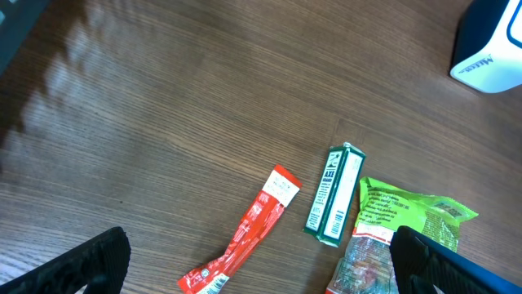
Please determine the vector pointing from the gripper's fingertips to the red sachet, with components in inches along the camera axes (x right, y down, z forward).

-2.0, 3.4, 5.6

